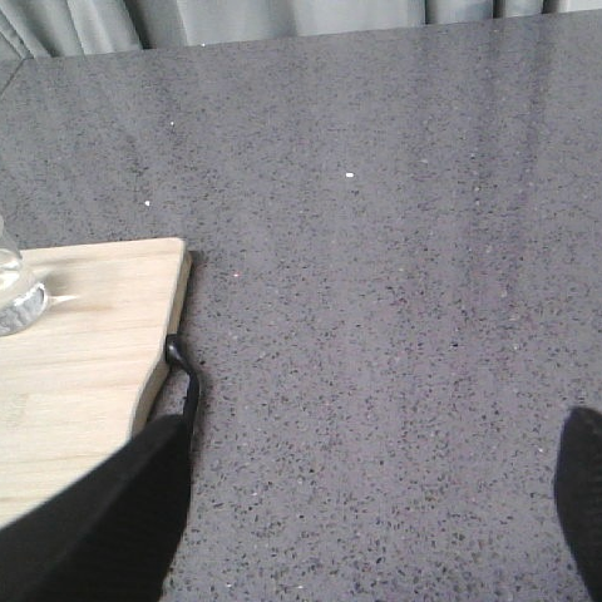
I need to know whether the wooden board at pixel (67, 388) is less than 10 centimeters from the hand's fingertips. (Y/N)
N

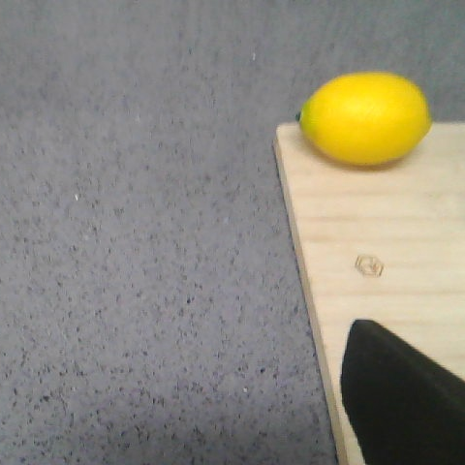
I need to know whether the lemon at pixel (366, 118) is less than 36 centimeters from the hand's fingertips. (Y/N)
Y

